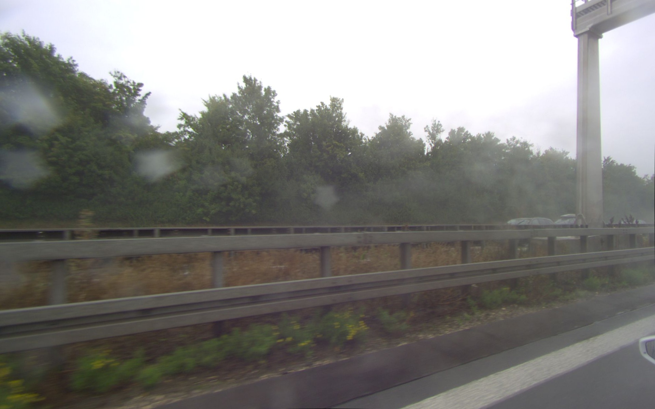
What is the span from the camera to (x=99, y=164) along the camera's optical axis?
23.6m

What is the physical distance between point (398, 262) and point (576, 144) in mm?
9023

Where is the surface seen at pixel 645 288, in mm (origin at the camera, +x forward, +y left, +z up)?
(7027, -6598, -1632)

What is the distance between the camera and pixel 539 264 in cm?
603

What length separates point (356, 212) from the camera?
115 ft

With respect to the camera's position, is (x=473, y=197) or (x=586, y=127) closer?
(x=586, y=127)

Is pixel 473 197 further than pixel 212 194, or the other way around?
pixel 473 197

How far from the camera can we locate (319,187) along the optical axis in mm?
33084

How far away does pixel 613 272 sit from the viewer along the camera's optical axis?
7.87 m

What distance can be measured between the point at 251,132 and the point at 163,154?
8149mm

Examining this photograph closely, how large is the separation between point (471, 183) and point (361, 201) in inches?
715

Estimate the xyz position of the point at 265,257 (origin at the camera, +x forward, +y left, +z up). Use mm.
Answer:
(5380, 1032, -777)

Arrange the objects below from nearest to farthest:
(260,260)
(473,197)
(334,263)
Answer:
(260,260) < (334,263) < (473,197)

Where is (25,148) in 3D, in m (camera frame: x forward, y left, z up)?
(22.02, 19.94, 3.68)

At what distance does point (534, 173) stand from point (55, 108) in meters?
59.6

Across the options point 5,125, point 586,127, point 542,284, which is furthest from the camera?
point 5,125

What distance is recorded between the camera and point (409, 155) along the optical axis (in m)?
38.6

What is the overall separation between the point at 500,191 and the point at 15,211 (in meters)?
51.1

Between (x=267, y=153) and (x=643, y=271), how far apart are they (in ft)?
91.0

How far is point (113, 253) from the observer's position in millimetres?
2979

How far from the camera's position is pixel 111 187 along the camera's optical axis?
2376 cm

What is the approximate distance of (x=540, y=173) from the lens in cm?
5329
